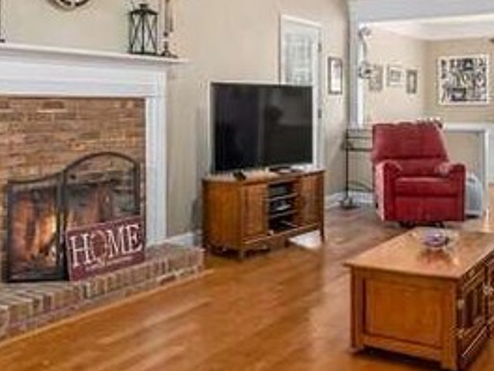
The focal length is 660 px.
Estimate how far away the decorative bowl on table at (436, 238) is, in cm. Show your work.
Edge pixels: (418, 238), (454, 238)
Real size ≈ 19.5 cm
Size in the image = 454 − 418 = 36 px
Depth = focal length × real size / size in the image = 660 × 19.5 / 36 = 357.5 cm
